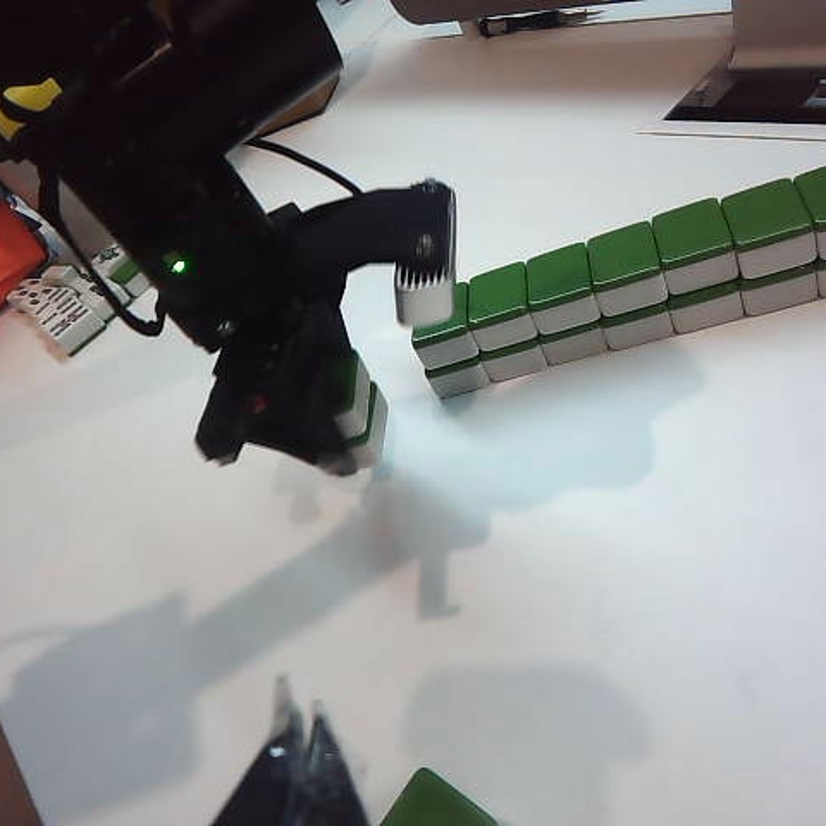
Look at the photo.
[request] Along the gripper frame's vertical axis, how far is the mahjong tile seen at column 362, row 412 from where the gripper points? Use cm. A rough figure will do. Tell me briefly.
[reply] The gripper should go 11 cm down.
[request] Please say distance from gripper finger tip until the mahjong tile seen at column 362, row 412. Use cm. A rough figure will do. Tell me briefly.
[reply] 27 cm from the fingertips.
